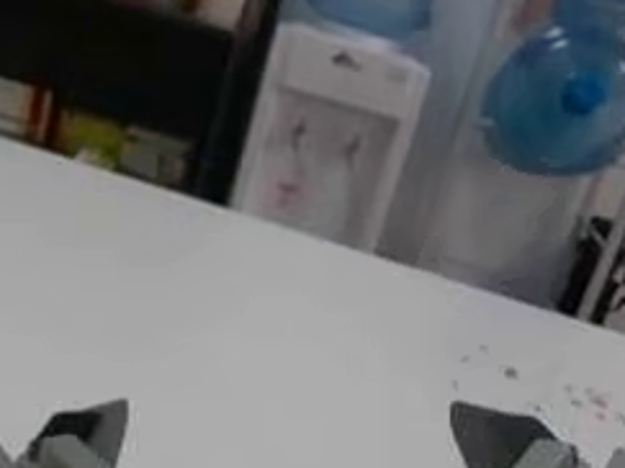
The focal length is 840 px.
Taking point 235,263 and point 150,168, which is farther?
point 150,168

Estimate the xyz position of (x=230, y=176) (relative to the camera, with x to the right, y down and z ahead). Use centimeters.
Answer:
(-19.0, -13.2, 190.2)

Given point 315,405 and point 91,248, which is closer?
point 315,405

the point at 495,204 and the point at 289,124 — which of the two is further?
the point at 495,204

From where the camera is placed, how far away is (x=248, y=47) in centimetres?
176.8

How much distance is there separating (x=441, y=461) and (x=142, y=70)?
1655 mm

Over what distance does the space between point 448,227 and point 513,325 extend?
141.0 cm

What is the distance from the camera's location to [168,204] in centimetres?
66.1

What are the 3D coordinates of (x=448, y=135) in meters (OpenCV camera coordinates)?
(0.308, -0.228, 1.957)

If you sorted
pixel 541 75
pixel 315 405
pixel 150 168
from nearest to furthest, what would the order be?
pixel 315 405 < pixel 541 75 < pixel 150 168

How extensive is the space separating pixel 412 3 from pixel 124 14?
68.3 cm

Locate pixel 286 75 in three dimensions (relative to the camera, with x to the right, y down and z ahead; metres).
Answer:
(-0.051, -0.293, 1.559)

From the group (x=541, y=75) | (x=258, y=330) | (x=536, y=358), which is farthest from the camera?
(x=541, y=75)

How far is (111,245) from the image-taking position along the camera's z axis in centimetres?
54.3

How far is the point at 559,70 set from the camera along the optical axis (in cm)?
154.5

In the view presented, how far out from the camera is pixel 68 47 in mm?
1925

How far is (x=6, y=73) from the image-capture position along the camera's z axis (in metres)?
1.955

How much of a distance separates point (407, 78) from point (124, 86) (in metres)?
0.725

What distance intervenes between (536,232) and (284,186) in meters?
0.679

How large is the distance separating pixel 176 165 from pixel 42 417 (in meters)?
1.584

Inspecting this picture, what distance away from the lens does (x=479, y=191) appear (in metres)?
1.992

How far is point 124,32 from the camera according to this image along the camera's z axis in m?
1.904

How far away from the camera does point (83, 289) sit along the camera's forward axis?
468mm
